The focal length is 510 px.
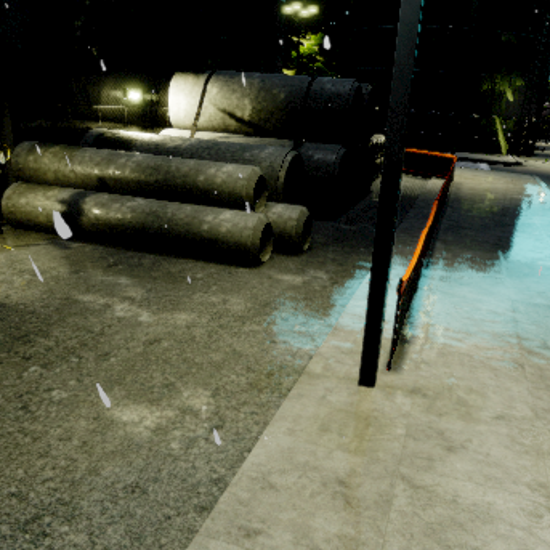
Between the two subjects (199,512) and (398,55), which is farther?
(398,55)

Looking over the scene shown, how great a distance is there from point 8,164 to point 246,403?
933 cm

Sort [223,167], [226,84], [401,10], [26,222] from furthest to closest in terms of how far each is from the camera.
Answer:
[226,84] → [26,222] → [223,167] → [401,10]

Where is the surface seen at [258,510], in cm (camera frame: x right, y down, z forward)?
(-11, 176, 381)

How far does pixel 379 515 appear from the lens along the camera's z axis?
377 cm

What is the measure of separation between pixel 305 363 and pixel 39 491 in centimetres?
314

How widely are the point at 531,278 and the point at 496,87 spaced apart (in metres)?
35.3

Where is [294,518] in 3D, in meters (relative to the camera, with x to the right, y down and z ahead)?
(0.15, 1.79, 3.74)

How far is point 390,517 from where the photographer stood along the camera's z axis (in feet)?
12.3

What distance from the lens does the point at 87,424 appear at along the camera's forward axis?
503 centimetres

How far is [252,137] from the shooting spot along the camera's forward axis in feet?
49.5

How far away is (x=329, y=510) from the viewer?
12.5ft

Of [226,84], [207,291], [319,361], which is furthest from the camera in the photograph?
[226,84]

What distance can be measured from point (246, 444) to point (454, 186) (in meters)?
18.9

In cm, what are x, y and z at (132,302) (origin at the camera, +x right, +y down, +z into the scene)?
(-212, 42, 796)

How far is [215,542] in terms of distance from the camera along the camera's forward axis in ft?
11.6

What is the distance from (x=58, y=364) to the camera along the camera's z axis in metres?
6.09

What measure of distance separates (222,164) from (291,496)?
24.9 feet

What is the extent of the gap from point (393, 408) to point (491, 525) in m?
1.60

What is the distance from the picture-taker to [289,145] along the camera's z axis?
47.3 feet

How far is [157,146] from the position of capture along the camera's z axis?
1289 cm

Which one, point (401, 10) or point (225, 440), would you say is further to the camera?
point (225, 440)

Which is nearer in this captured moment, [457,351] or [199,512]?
[199,512]
